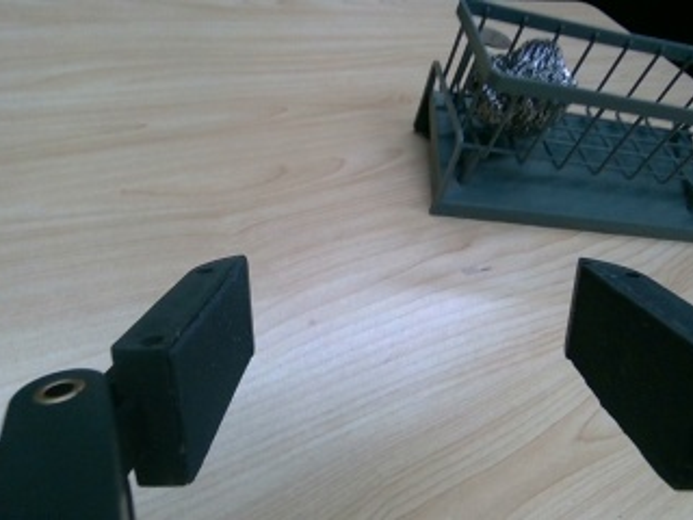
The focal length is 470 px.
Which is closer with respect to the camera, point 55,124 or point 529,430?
point 529,430

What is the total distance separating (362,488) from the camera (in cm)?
20.1

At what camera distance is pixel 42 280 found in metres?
0.23

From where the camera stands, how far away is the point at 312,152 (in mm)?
328

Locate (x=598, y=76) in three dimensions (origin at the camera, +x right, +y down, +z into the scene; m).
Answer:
(0.279, -0.202, 0.504)

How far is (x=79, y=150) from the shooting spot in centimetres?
28.6

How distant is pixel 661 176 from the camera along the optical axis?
344 mm

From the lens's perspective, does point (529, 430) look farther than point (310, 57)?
No

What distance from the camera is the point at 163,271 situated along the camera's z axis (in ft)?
0.81

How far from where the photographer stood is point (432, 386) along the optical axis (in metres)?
0.24

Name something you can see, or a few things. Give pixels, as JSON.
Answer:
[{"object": "ball", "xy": [529, 70]}, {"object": "basket", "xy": [598, 163]}]

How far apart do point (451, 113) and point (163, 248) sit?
0.601 feet

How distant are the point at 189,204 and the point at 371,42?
267mm

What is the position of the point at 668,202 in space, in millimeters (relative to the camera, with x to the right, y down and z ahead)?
(243, -43, 343)

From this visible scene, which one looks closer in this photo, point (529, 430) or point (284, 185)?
point (529, 430)

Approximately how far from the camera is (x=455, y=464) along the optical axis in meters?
0.21

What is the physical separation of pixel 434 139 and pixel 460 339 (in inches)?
5.64

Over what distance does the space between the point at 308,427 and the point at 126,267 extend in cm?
12.3
